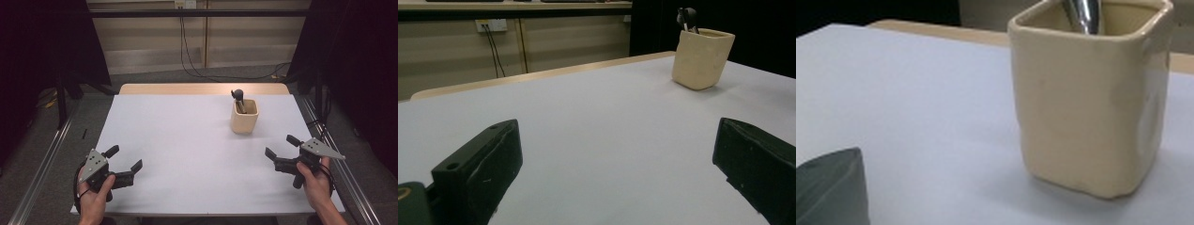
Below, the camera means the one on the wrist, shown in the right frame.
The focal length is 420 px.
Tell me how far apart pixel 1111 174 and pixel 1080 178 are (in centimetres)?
2.0

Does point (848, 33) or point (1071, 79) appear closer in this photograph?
point (1071, 79)

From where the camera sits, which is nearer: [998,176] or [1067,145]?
[1067,145]

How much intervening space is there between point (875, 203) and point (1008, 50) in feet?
0.910

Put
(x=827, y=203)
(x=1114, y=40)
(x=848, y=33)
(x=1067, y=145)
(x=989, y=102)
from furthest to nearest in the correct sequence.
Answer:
(x=848, y=33) > (x=989, y=102) > (x=1067, y=145) > (x=1114, y=40) > (x=827, y=203)

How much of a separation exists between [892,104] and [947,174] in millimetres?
141

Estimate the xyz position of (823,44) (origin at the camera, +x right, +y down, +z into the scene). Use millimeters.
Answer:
(-244, -96, 617)

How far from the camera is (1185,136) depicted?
0.305 meters

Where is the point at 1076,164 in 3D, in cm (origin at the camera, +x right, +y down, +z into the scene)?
(5.0, 3.2, 24.8)

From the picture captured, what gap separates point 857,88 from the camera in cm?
46.1

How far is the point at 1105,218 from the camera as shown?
9.60 inches

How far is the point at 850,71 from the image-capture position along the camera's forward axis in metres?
0.509

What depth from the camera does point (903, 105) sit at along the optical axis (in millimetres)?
411

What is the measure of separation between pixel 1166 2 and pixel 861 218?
0.725ft

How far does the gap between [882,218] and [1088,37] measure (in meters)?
0.173

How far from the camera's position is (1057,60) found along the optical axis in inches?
8.70

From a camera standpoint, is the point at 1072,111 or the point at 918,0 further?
the point at 918,0

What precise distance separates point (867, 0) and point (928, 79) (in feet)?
4.124

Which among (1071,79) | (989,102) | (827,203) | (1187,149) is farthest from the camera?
(989,102)

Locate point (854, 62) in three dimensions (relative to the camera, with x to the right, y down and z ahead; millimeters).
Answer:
(-176, -63, 539)

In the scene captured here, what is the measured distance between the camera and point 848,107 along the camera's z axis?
1.389ft

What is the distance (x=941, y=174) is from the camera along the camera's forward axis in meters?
0.305

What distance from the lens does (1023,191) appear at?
276 mm
